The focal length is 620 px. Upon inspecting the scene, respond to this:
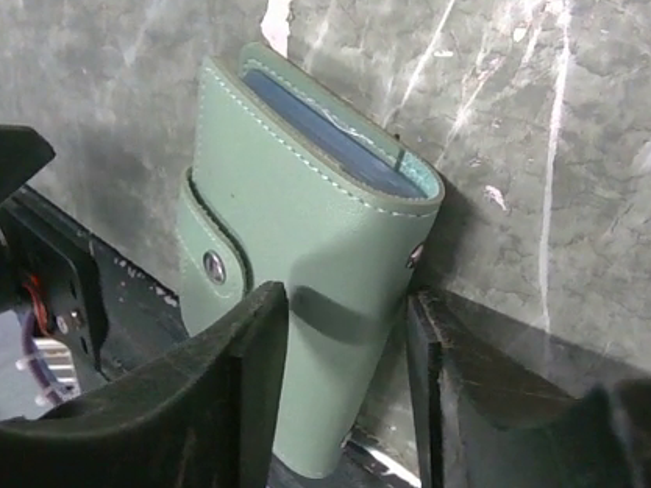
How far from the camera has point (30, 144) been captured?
21.8 centimetres

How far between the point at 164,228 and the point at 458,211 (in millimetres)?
143

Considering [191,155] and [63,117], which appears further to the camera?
[63,117]

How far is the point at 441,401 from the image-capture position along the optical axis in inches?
3.48

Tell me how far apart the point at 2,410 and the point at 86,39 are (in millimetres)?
501

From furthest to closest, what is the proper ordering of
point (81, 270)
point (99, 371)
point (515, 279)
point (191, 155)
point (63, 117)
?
point (99, 371)
point (81, 270)
point (63, 117)
point (191, 155)
point (515, 279)

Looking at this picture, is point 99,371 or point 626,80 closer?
point 626,80

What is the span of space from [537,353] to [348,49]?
8.1 cm

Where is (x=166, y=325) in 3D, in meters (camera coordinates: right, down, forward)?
(-0.068, 0.035, 0.270)

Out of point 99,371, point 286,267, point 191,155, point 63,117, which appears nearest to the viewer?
point 286,267

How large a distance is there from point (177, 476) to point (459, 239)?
0.278 feet

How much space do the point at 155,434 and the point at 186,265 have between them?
5.22 inches

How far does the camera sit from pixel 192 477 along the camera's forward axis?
7.8cm

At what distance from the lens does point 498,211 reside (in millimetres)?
126

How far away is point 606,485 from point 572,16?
8.8 centimetres

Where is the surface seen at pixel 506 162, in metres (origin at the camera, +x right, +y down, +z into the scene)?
(0.037, -0.016, 0.121)

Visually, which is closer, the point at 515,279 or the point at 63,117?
the point at 515,279

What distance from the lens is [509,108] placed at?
0.383ft

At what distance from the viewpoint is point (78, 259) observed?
1.004 feet

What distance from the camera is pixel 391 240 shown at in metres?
0.13

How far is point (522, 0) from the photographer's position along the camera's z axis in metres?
0.11

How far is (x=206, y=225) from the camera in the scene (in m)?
0.17

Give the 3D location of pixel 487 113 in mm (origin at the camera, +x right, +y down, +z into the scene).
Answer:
(33, -26, 121)
